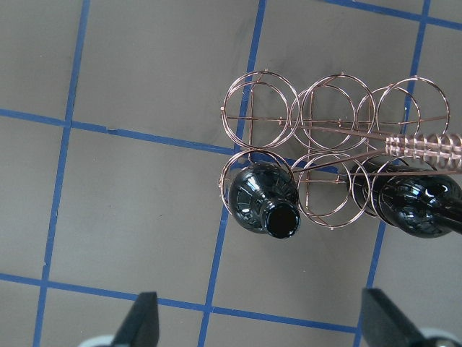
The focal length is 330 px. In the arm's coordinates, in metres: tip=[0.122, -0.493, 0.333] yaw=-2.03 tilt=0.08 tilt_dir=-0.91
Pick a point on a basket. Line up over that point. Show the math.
Basket: at (426, 143)
Going straight down, the gripper lands at: (239, 227)
Error right in the picture ≈ 0.091 m
Error up in the picture ≈ 0.074 m
Picture right, in the arm's axes = (cos(yaw), sin(yaw)) = (cos(-2.03), sin(-2.03)) = (-0.443, -0.896)
Picture up, in the arm's axes = (-sin(yaw), cos(yaw)) = (0.896, -0.443)
Move = error right * picture right + error up * picture up = 0.091 * (-0.443, -0.896) + 0.074 * (0.896, -0.443) = (0.026, -0.114) m
Target = tip + move = (0.122, -0.493) + (0.026, -0.114) = (0.148, -0.607) m
Length of the move = sqrt(0.026^2 + (-0.114)^2) = 0.117 m
Lined up before moving (within 0.02 m)? 0.117 >= 0.02, so no
